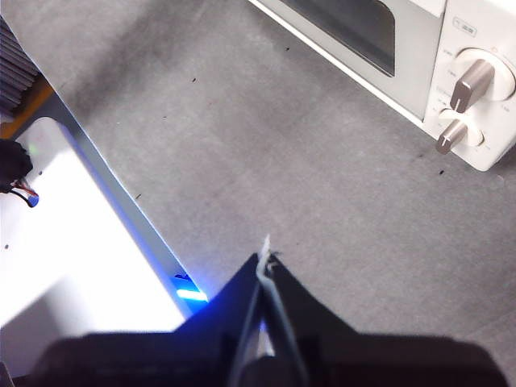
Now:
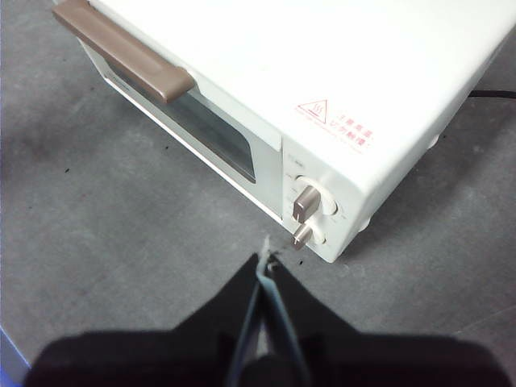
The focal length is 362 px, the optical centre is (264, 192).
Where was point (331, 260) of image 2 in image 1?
[485, 168]
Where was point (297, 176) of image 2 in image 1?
[460, 51]
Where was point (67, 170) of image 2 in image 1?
[194, 80]
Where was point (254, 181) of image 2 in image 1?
[392, 74]
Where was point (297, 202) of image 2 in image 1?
[461, 82]
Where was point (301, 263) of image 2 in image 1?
[441, 172]
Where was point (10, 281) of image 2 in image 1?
[154, 183]
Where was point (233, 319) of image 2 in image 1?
on the gripper
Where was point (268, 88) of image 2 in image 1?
out of view
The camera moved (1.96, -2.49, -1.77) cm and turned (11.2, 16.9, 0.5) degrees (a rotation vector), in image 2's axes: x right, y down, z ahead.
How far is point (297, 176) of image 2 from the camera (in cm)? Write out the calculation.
Match in image 1: (460, 51)
Lens distortion: small
With the camera's turn undone = (460, 51) rotated by (-11.2, -16.9, -0.5) degrees = (331, 137)
Shift in y = 137 - 176 = -39 px
Pixels from centre = 137 - 192 = -55 px
Depth = (focal length · move down - pixels from centre · move ahead) / shift = (362 · (-2.49) - (-55) · (-1.77)) / (-39) = (-901.38 - 97.35) / (-39) = -998.73 / (-39) = 25.6 cm
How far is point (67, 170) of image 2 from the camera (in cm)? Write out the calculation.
Match in image 1: (194, 80)
Lens distortion: small
With the camera's turn undone = (194, 80) rotated by (-11.2, -16.9, -0.5) degrees = (78, 148)
Shift in y = 148 - 170 = -22 px
Pixels from centre = 148 - 192 = -44 px
Depth = (focal length · move down - pixels from centre · move ahead) / shift = (362 · (-2.49) - (-44) · (-1.77)) / (-22) = (-901.38 - 77.88) / (-22) = -979.26 / (-22) = 44.5 cm
